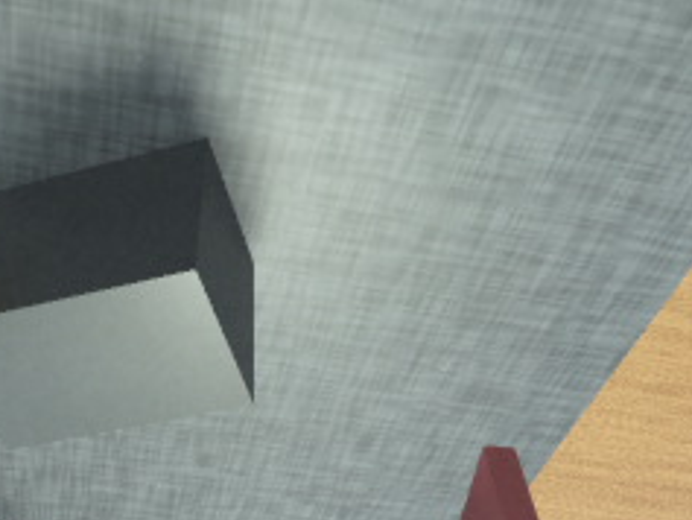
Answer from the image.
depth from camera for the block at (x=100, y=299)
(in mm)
168 mm

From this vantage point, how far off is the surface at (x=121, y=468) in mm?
305 mm

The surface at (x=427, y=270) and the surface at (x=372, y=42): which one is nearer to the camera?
The surface at (x=372, y=42)

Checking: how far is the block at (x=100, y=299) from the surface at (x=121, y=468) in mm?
162 mm

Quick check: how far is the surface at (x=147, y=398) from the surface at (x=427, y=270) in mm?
104 mm

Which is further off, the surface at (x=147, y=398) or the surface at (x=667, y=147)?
The surface at (x=667, y=147)

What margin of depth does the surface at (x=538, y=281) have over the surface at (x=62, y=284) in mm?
88 mm

